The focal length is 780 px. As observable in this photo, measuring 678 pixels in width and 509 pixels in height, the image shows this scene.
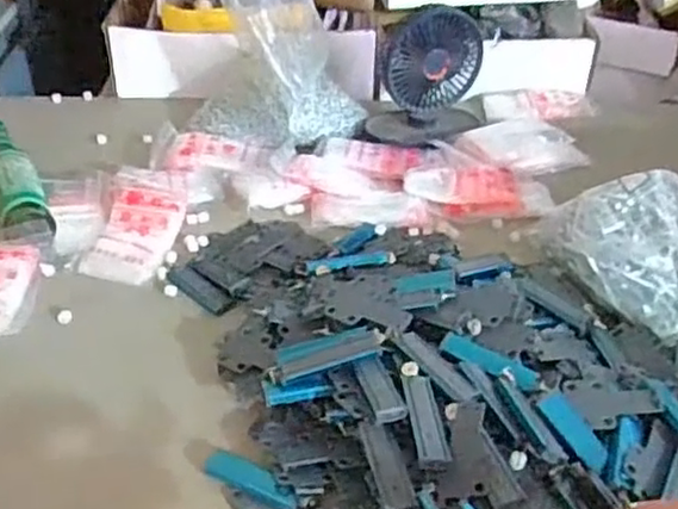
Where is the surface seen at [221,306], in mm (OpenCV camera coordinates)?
(-106, 48, 700)

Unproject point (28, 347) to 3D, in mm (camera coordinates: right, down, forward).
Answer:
(-263, 79, 661)

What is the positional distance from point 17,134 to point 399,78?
45.9 cm

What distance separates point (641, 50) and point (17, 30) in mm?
1028

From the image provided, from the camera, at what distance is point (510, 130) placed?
0.938 m

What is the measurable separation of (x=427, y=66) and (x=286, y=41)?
0.164 metres

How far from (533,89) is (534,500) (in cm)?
70.2

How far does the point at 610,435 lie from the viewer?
1.779 feet

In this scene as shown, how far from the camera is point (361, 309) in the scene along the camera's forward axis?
0.626 metres

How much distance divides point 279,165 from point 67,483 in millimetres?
409

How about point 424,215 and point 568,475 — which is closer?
point 568,475

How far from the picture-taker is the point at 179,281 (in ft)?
2.393

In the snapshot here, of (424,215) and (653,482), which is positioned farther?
(424,215)

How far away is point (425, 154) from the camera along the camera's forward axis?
0.912 metres

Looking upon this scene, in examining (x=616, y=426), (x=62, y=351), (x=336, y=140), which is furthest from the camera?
(x=336, y=140)

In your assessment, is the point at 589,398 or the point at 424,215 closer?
the point at 589,398

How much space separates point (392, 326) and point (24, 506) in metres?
0.297

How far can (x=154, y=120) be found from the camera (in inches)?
38.55

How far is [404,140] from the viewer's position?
95.4 centimetres

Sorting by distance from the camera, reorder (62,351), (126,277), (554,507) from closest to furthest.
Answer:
(554,507) < (62,351) < (126,277)

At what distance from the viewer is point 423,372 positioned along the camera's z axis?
22.17 inches

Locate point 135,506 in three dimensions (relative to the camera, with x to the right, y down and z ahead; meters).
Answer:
(-0.143, 0.177, 0.544)

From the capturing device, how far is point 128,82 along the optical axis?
104.9 centimetres
